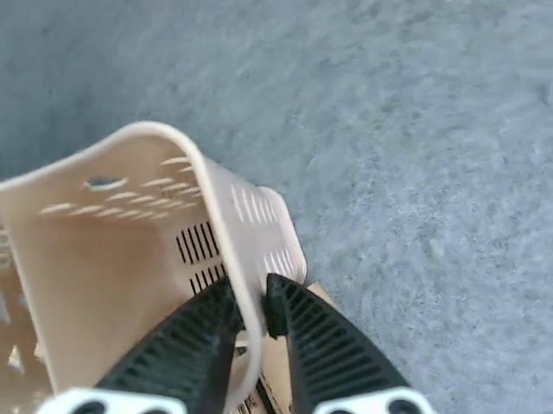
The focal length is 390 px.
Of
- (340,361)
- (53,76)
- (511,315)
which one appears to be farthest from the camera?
(53,76)

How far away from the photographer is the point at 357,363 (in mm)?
88

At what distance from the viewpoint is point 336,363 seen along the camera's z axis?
88 mm

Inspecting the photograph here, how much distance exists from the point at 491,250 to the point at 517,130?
74 millimetres

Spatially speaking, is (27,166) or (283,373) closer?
(283,373)

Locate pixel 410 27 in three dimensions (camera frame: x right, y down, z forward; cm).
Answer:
(7.8, -11.4, 24.7)

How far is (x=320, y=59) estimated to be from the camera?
0.255 meters

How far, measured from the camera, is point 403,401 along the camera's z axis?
75mm

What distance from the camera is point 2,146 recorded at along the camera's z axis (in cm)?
28.7

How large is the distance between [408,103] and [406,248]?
0.091 metres

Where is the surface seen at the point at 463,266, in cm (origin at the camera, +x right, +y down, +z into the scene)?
(10.7, 3.6, 23.7)

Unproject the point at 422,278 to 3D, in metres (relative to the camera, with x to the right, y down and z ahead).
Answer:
(0.083, 0.044, 0.240)

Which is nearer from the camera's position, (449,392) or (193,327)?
(193,327)

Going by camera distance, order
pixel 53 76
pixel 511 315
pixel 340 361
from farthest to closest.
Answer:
pixel 53 76 > pixel 511 315 > pixel 340 361

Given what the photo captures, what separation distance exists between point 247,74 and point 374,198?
4.65 inches

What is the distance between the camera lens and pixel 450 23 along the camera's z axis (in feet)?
0.798

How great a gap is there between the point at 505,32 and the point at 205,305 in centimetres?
24.4

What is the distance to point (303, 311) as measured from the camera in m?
0.107

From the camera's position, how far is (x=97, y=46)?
0.912 ft

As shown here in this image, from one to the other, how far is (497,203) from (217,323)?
200mm

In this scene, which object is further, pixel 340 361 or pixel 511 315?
pixel 511 315

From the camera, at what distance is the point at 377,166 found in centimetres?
24.7

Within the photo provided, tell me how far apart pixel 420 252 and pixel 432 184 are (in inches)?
1.69
